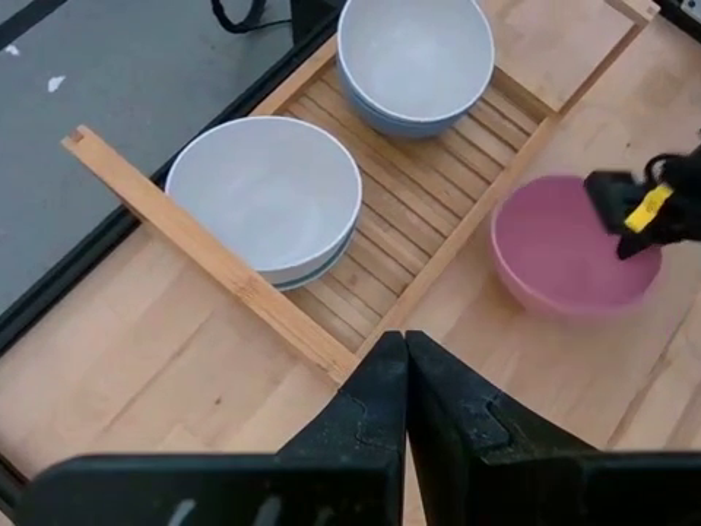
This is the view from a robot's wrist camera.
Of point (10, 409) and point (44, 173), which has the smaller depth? point (10, 409)
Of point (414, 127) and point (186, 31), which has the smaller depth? point (414, 127)
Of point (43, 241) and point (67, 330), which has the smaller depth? point (67, 330)
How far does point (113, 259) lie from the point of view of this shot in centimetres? 46.5
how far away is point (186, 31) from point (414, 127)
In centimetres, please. 134.4
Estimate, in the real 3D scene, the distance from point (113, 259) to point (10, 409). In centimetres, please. 15.8
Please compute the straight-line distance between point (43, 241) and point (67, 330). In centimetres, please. 105.6
